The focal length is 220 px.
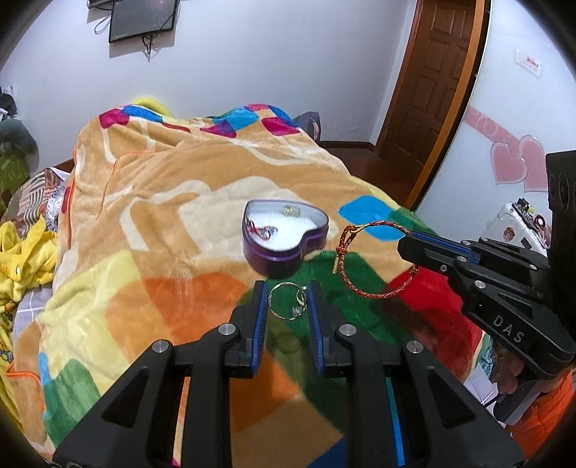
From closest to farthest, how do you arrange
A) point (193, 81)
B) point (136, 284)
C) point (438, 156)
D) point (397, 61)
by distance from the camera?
point (136, 284) < point (438, 156) < point (193, 81) < point (397, 61)

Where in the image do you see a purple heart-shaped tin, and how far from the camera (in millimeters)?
(284,236), 239 millimeters

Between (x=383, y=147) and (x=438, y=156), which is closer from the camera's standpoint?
(x=438, y=156)

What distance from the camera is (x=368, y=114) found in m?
1.838

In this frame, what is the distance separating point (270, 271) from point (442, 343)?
0.204 meters

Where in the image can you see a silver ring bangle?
(288, 301)

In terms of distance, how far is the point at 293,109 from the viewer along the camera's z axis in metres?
1.511

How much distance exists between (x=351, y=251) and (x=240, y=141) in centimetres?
54.6

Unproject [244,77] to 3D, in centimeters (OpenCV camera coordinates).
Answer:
(-28.4, -101.0, 117.0)

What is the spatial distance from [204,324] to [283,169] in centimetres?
29.2

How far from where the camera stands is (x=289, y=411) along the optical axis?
0.117m

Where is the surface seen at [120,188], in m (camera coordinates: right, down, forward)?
(-0.342, -0.090, 0.347)

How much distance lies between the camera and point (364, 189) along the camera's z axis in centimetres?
36.7

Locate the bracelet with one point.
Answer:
(363,263)

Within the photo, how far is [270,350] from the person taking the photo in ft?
0.510

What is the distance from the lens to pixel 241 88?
3.997 feet

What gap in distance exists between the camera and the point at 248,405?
0.113m

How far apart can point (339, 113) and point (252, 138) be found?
4.576 feet

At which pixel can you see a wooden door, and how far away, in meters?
(439, 72), 1.121 meters

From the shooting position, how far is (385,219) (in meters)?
0.317

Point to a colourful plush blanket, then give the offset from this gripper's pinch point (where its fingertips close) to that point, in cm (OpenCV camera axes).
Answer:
(179, 216), offset (-13.8, -5.5, 12.7)
